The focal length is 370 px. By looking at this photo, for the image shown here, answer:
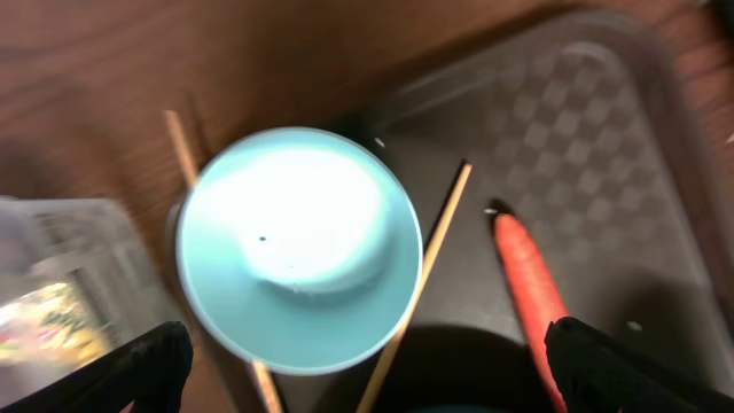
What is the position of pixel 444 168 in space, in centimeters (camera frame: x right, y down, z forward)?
(4.3, -2.3, 21.4)

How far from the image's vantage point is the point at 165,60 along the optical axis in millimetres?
228

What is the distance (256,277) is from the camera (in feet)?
0.735

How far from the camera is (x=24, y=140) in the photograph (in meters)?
0.242

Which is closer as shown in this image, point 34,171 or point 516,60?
point 516,60

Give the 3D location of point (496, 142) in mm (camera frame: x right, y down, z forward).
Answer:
(71, -37, 210)

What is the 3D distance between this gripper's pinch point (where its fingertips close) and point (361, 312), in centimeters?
11.7

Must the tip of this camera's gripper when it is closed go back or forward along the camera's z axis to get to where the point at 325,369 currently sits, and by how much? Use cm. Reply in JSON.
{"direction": "forward", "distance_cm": 8.5}

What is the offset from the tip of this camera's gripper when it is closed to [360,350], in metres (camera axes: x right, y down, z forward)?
(-0.003, 0.036, 0.086)

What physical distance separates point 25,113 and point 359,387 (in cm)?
27.8

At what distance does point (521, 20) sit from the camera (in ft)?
0.675

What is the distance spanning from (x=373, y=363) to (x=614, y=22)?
0.772 feet

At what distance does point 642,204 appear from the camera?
206mm

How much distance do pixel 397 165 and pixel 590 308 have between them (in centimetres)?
13.8

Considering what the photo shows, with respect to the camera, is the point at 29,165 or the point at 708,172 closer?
the point at 708,172

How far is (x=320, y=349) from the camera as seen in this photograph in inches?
7.59

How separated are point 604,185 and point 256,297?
20.8 cm

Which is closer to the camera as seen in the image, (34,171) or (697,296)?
(697,296)

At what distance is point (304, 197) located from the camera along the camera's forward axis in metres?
0.220

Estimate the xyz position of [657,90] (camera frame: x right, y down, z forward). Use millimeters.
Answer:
(156, -64, 199)

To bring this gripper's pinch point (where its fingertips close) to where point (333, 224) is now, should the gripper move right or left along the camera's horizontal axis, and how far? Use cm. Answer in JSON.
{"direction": "left", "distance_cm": 2.1}

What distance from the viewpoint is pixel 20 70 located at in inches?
9.39

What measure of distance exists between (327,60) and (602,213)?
0.592ft

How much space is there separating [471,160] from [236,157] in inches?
5.00

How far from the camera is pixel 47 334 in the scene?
211 mm
